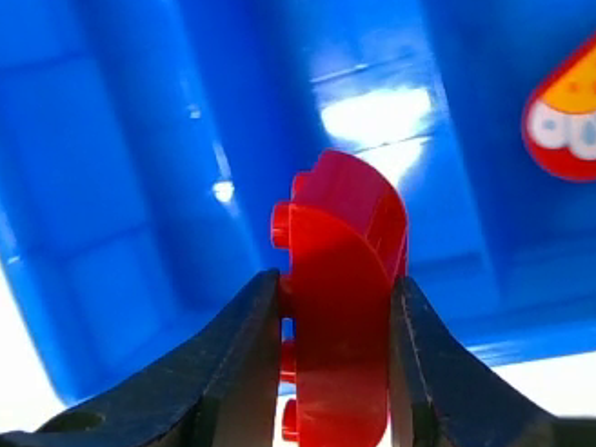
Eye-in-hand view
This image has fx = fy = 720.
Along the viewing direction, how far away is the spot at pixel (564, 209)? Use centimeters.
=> 27.4 centimeters.
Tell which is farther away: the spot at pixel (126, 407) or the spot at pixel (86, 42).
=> The spot at pixel (86, 42).
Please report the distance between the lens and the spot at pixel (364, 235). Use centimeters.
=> 13.2 centimeters.
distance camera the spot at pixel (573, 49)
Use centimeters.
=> 25.7 centimeters.
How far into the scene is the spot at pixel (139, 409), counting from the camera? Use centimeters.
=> 8.2 centimeters.
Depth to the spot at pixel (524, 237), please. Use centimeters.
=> 28.2 centimeters.
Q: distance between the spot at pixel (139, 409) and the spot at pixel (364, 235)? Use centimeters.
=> 6.2 centimeters.
